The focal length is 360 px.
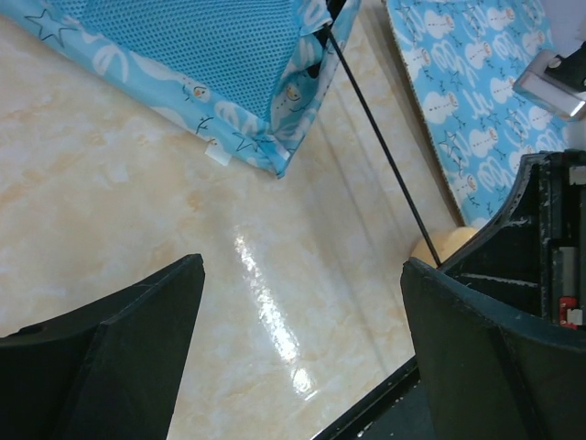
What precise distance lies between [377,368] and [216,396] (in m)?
0.14

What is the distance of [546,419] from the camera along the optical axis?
0.207ft

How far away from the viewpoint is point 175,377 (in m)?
0.12

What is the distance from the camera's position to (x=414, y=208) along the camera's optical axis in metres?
0.35

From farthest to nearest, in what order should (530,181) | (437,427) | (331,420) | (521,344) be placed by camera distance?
1. (331,420)
2. (530,181)
3. (437,427)
4. (521,344)

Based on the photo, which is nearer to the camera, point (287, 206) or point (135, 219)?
point (135, 219)

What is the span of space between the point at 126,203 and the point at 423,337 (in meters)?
0.21

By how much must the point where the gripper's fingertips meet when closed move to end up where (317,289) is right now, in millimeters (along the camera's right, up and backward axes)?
(16, -39, -155)

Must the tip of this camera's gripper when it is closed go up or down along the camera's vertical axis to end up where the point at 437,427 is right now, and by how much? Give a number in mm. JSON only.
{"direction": "down", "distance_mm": 44}

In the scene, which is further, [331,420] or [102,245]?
[331,420]

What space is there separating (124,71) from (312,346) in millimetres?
246

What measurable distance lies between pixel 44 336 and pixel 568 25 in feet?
2.30

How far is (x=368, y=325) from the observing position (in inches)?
12.61

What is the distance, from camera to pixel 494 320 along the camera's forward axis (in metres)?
0.08

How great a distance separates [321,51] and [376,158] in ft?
0.38

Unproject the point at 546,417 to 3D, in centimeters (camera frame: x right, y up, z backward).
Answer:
(4.4, -3.5, -6.3)

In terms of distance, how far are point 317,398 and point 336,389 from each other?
0.062 ft

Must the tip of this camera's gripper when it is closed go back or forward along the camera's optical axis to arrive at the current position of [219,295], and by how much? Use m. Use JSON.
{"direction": "forward", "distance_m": 0.118}

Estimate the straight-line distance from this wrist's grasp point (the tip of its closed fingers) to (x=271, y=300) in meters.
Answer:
0.14

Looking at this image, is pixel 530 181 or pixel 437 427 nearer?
pixel 437 427

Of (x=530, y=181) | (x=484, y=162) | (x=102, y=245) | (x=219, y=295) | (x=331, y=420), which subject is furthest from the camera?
(x=484, y=162)

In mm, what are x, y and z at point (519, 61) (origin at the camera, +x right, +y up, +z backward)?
(305, 218, -486)

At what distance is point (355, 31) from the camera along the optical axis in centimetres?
37.7

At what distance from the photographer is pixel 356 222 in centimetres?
33.4

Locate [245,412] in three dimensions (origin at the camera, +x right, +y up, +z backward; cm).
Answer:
(-3.8, -14.1, -26.1)

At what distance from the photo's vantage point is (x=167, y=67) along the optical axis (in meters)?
0.26

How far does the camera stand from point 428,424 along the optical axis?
0.33m
